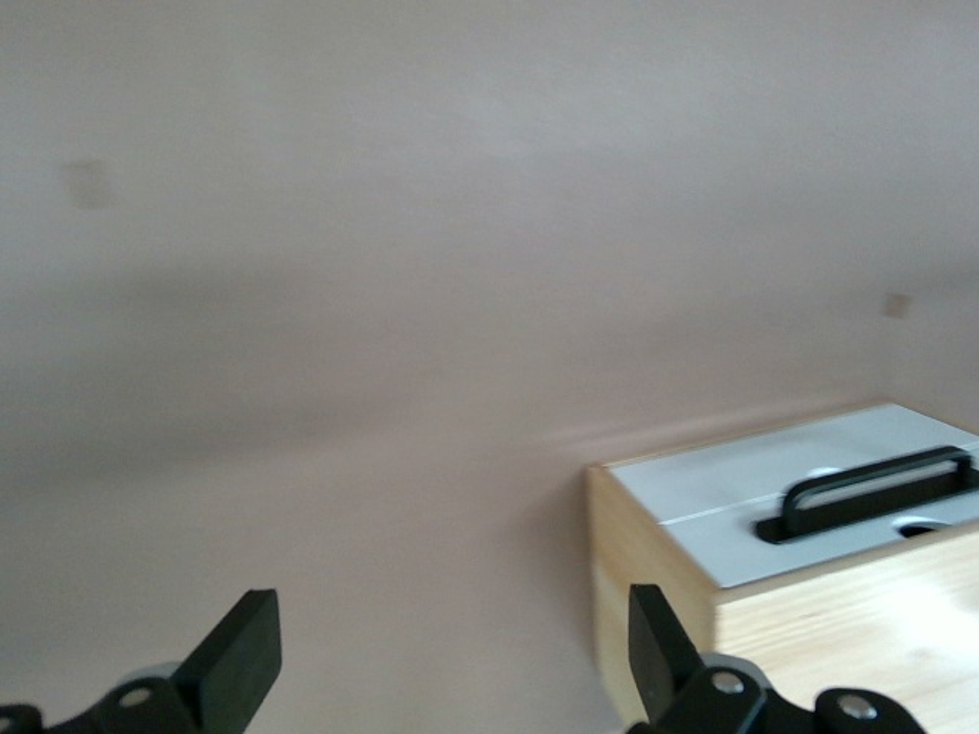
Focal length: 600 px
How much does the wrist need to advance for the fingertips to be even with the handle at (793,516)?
Approx. 25.8 cm.
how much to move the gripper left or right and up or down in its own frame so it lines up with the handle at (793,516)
You'd move 22.6 cm to the right and 6.4 cm down.
